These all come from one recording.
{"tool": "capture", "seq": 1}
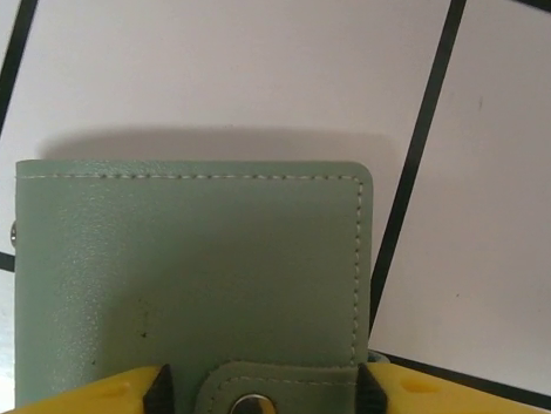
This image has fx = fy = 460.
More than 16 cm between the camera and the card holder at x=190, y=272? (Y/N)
N.
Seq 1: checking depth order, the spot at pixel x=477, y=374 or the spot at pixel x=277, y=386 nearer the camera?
The spot at pixel x=277, y=386.
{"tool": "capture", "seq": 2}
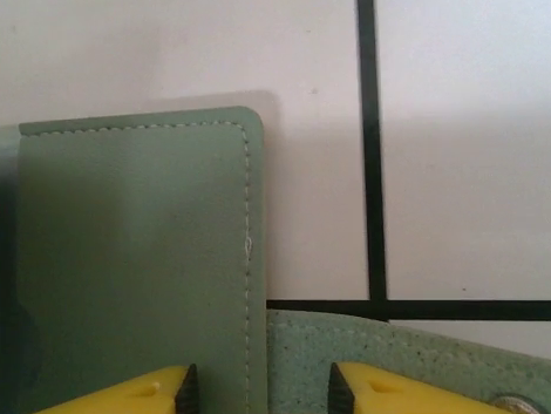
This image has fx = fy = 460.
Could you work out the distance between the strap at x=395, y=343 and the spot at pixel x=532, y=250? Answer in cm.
Approx. 3.1 cm.
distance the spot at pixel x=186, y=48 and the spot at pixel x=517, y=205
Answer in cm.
Approx. 7.6 cm.
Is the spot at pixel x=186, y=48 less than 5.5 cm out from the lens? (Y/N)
N.
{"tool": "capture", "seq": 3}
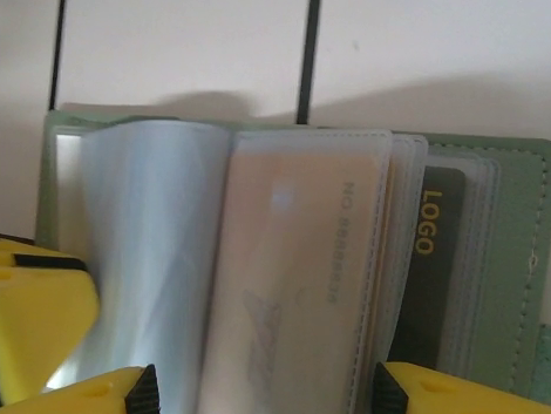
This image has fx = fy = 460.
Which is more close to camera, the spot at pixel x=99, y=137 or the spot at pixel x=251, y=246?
The spot at pixel x=251, y=246.
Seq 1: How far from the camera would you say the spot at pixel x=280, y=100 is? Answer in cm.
Approx. 11.4 cm.
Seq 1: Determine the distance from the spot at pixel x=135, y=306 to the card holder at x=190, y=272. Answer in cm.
Approx. 1.3 cm.
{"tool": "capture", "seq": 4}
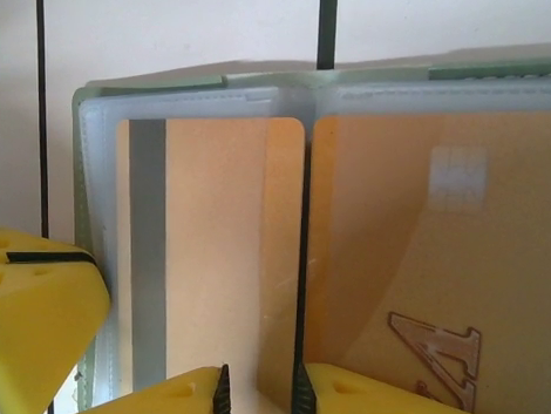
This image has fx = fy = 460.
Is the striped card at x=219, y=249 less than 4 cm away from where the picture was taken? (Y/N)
N.
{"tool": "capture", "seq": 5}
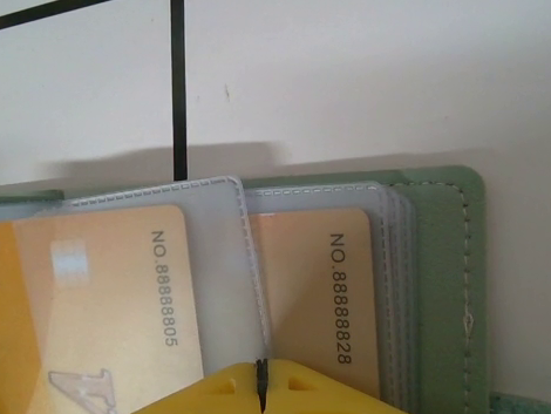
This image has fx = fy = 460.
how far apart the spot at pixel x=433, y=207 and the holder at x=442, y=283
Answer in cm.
Approx. 1.4 cm.
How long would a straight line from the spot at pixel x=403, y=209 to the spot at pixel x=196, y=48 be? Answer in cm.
Approx. 6.1 cm.
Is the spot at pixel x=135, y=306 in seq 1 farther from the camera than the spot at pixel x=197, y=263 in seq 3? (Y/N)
N.
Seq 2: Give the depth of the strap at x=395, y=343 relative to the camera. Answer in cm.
Approx. 9.2 cm.
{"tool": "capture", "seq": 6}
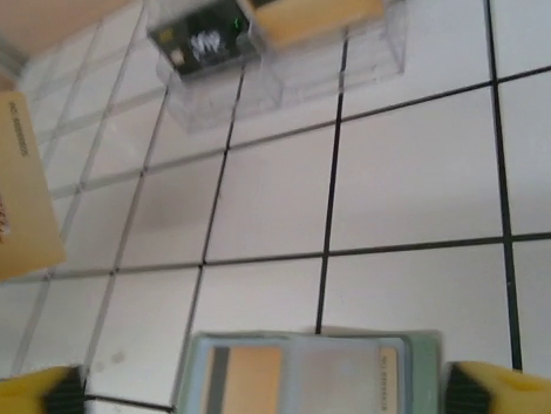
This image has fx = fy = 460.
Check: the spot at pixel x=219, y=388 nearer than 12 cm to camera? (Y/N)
N.
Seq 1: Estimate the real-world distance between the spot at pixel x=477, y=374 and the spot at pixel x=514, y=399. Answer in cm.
Approx. 1.3 cm.
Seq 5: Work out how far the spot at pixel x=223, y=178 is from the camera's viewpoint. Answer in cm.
Approx. 9.5 cm.
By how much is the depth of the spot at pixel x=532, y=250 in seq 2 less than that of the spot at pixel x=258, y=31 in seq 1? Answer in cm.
2.4 cm.
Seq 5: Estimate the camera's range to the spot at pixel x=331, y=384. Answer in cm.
Approx. 7.9 cm.
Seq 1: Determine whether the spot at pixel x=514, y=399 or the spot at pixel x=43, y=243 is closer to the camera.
The spot at pixel x=43, y=243.
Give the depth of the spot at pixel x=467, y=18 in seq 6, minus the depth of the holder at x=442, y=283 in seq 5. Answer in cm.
22.5 cm.
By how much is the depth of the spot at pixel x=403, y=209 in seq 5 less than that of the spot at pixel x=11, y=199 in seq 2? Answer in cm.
2.3 cm.
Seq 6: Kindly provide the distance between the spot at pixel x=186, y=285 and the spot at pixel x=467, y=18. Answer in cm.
Approx. 26.3 cm.
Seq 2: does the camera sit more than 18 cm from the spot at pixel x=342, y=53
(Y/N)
N.
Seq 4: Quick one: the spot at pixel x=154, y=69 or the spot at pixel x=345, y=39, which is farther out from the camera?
The spot at pixel x=154, y=69.
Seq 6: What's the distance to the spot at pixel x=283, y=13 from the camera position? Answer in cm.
Approx. 33.3 cm.
